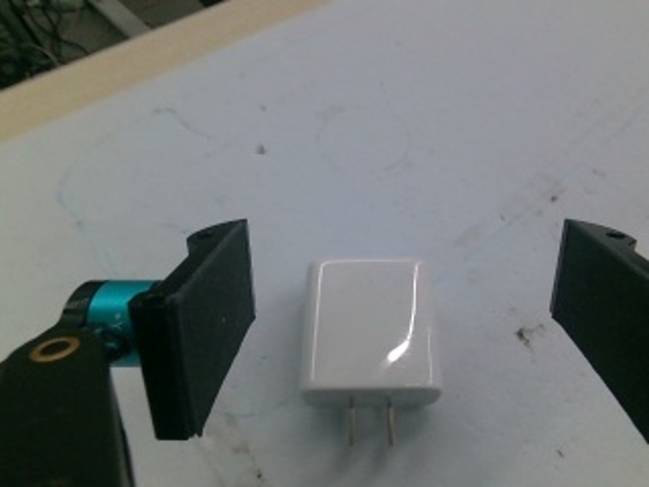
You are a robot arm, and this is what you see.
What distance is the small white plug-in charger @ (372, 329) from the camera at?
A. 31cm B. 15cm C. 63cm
B.
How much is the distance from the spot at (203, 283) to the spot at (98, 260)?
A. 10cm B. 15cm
B.
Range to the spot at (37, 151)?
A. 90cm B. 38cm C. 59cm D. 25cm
D.
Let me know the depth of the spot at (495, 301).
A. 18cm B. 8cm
A.
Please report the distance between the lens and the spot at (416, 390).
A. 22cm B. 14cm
B.
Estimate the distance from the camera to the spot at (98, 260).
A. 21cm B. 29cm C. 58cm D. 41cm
A.
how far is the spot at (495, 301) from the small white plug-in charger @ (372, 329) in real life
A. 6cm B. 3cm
A.
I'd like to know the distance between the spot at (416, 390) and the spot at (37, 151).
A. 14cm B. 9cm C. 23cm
C.
